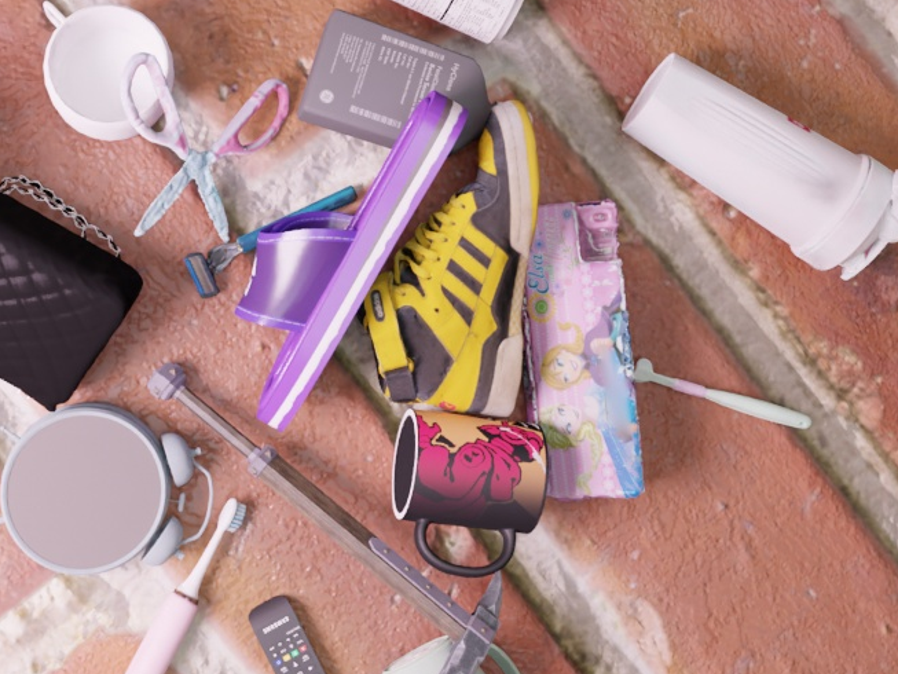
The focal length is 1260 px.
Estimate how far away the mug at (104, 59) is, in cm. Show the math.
Edges: (108, 5), (108, 140)
Real size across the line of sight: about 10.1 cm
Size in pixels = 140 - 5 = 135 px
Distance from the camera = focal length * real size / size in pixels = 1260 * 10.1 / 135 = 94.3 cm
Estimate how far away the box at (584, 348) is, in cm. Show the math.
Edges: (567, 203), (590, 497)
Real size across the line of sight: about 22.6 cm
Size in pixels = sqrt((590 - 567)^2 + (497 - 203)^2) = 295 px
Distance from the camera = focal length * real size / size in pixels = 1260 * 22.6 / 295 = 96.5 cm
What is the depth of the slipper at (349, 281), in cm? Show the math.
Edges: (450, 99), (268, 423)
Real size across the line of sight: about 26.9 cm
Size in pixels = sqrt((450 - 268)^2 + (423 - 99)^2) = 372 px
Distance from the camera = focal length * real size / size in pixels = 1260 * 26.9 / 372 = 91.1 cm
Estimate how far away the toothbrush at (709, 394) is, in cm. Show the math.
Edges: (633, 367), (810, 426)
Real size across the line of sight: about 14.9 cm
Size in pixels = sqrt((810 - 633)^2 + (426 - 367)^2) = 187 px
Distance from the camera = focal length * real size / size in pixels = 1260 * 14.9 / 187 = 100.4 cm
